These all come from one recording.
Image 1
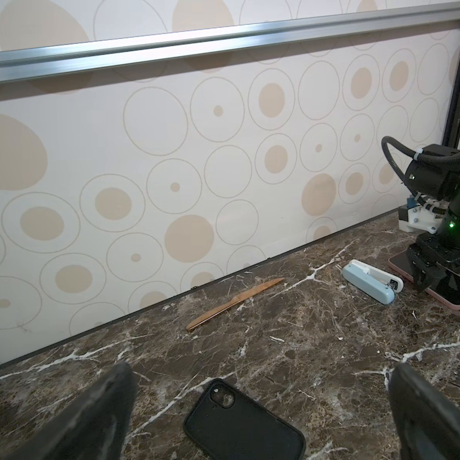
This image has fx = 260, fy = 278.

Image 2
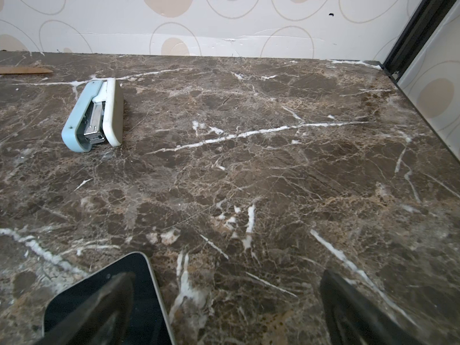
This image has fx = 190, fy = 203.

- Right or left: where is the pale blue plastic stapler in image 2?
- left
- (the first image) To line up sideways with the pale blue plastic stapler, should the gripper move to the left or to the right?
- right
